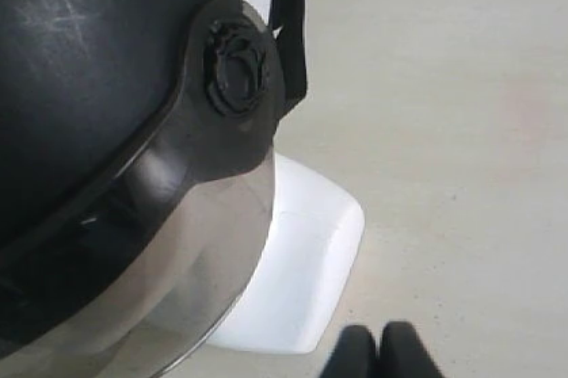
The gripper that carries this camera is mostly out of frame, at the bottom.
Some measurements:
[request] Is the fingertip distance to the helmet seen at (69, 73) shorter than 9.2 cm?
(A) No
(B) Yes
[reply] (A)
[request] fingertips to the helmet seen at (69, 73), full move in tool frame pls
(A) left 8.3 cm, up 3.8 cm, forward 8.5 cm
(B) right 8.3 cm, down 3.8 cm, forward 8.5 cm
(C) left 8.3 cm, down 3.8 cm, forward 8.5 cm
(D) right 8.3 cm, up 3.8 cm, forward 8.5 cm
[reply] (A)
